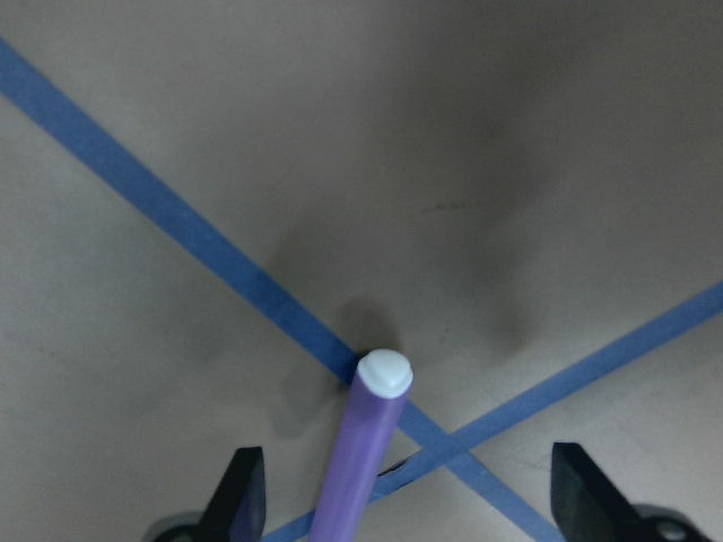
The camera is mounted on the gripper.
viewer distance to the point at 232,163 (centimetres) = 12.0
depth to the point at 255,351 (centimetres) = 15.0
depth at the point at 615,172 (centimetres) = 12.2
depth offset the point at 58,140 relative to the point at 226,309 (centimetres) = -2.5
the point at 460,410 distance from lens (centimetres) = 16.3
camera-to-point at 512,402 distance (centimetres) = 16.2
